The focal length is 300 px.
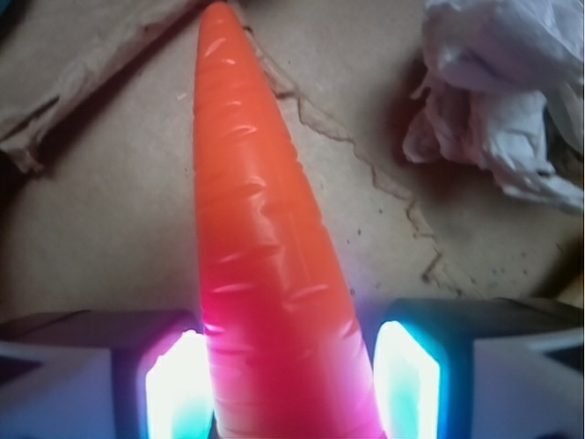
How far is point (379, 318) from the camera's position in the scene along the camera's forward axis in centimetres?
6.6

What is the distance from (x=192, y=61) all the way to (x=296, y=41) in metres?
0.022

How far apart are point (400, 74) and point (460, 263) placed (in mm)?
44

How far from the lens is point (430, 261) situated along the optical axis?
0.066m

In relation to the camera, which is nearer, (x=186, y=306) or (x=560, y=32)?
(x=560, y=32)

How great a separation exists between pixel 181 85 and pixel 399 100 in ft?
0.152

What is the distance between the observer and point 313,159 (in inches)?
2.50

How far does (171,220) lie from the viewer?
61 millimetres

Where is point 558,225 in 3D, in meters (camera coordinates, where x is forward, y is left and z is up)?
(0.066, -0.067, 0.000)

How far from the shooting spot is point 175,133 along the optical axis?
0.198ft

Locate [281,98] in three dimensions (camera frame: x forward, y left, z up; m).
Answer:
(0.062, -0.001, 0.026)

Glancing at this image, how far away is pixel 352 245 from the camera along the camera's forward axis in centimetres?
6.5

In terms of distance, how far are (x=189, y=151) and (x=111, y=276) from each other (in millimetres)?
30

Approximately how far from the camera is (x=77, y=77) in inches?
2.07

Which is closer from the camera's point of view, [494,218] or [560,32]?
[560,32]

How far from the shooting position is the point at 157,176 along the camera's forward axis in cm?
6.0

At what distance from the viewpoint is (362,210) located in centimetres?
6.5

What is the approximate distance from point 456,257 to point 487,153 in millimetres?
30

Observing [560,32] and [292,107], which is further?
[292,107]

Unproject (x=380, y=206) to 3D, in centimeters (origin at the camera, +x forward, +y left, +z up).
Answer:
(6.5, -2.2, 0.4)
